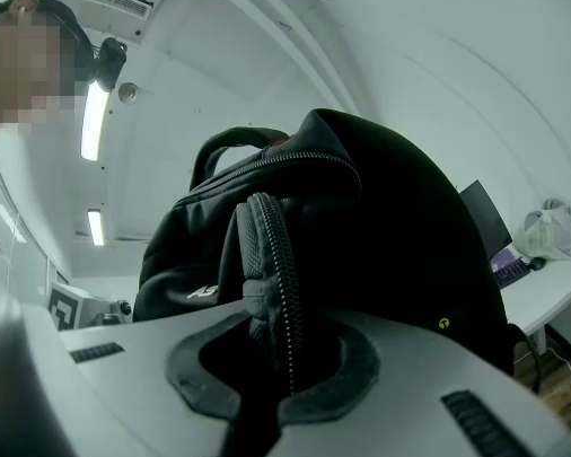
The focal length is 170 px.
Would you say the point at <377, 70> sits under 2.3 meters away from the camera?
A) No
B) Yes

B) Yes

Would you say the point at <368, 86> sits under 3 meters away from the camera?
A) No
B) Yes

B) Yes

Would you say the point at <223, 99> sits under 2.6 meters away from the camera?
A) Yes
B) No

A) Yes

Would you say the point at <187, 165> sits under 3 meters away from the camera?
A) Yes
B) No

A) Yes

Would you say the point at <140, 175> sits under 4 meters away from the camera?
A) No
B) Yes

B) Yes

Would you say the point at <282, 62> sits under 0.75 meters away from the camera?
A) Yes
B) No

B) No

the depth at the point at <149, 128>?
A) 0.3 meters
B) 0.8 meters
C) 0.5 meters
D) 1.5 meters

D) 1.5 meters

